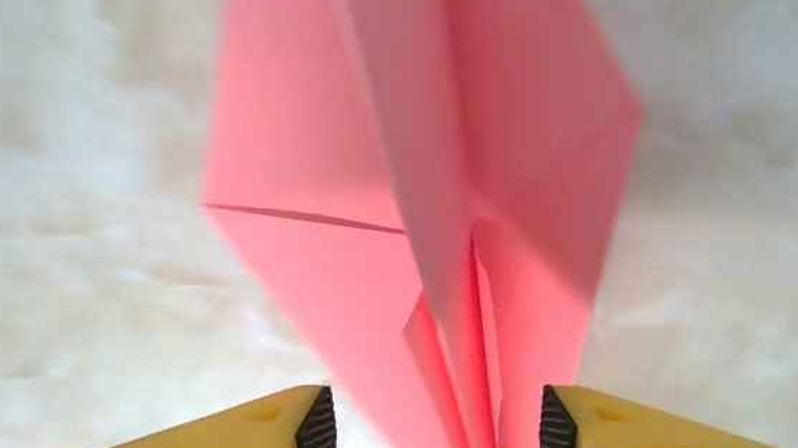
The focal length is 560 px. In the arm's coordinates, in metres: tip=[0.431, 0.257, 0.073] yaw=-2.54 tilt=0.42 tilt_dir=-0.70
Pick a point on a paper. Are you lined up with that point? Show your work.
Paper: pixel (427, 119)
Going straight down, the gripper lands at: (464, 318)
Gap right in the image: about -0.009 m
Gap up in the image: about 0.054 m
Image right, in the arm's axes = (cos(yaw), sin(yaw)) = (cos(-2.54), sin(-2.54)) = (-0.824, -0.566)
Image up, in the arm's axes = (-sin(yaw), cos(yaw)) = (0.566, -0.824)
Move = gap right * image right + gap up * image up = -0.009 * (-0.824, -0.566) + 0.054 * (0.566, -0.824) = (0.038, -0.039) m
Target = tip + move = (0.431, 0.257) + (0.038, -0.039) = (0.469, 0.218) m
Distance to move = sqrt(0.038^2 + (-0.039)^2) = 0.054 m
Lined up (within 0.02 m)? 0.054 >= 0.02, so no
